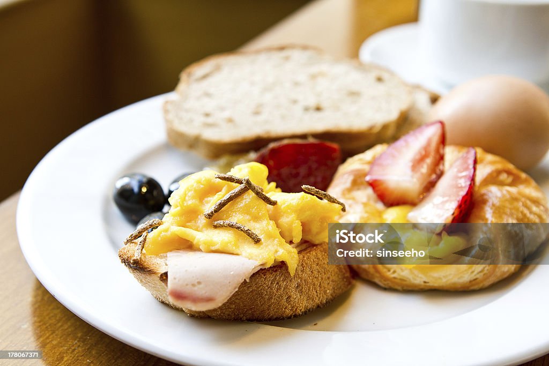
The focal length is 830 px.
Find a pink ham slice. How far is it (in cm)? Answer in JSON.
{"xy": [206, 277], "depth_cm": 28.1}
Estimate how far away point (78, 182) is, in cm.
37.3
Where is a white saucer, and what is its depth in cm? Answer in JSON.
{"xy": [401, 55], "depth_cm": 51.7}
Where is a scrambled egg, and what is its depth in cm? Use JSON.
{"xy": [246, 213], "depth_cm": 29.6}
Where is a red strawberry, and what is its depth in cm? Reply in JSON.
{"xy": [409, 165], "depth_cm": 34.1}
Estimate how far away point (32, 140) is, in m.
0.633
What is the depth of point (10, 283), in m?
0.328
